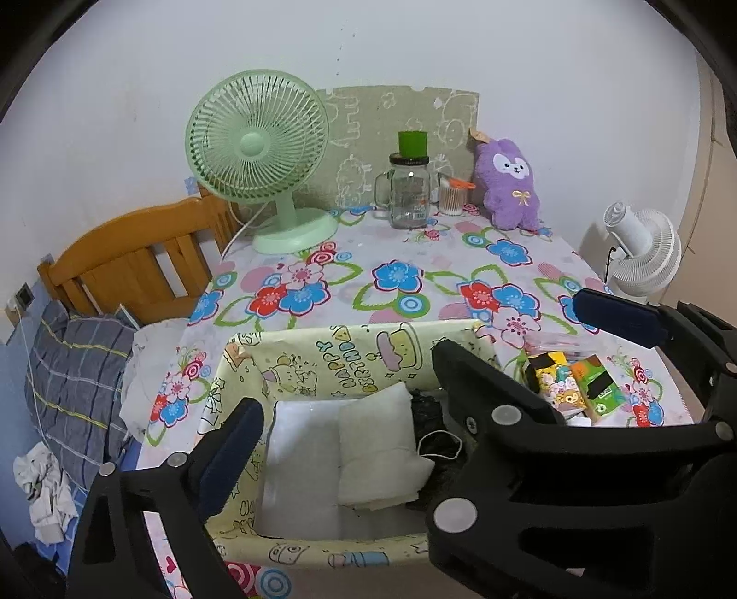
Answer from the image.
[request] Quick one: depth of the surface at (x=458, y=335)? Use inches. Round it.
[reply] The camera is 8 inches from the surface at (x=458, y=335).
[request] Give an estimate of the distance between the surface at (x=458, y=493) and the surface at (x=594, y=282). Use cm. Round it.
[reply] About 53 centimetres, straight-line.
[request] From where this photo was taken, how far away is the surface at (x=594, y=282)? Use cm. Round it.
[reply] The camera is 39 centimetres from the surface at (x=594, y=282).
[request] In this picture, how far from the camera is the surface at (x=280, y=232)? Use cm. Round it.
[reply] The depth is 50 centimetres.
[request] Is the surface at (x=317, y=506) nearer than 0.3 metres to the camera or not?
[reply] yes
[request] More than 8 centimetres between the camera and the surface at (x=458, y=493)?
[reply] no
